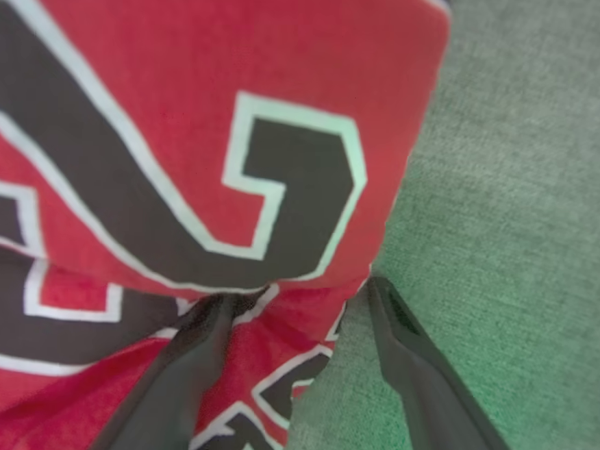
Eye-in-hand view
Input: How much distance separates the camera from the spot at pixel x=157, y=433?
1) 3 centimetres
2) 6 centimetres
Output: 2
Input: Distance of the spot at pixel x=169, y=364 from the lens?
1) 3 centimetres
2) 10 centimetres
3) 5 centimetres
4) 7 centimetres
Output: 4
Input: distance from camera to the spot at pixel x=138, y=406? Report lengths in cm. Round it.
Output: 6 centimetres
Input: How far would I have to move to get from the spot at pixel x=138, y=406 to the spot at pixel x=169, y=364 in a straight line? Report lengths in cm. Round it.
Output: 1 centimetre
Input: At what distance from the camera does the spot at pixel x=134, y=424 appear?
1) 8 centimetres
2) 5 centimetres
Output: 2
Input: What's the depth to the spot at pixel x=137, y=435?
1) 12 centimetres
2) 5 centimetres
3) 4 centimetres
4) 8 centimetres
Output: 2
